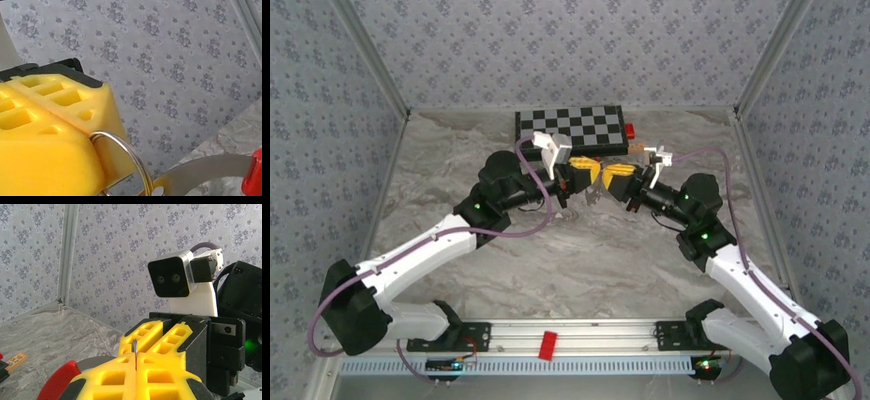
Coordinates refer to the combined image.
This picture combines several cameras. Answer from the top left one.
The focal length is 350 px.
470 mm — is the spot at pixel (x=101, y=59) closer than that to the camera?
No
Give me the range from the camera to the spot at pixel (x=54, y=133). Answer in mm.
It's roughly 101 mm from the lens.
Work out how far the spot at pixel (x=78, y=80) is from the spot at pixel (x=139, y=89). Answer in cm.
That's roughly 68.1 cm.
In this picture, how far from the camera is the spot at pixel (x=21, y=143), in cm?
Roughly 9.4 cm from the viewpoint.
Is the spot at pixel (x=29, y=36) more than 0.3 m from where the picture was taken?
Yes
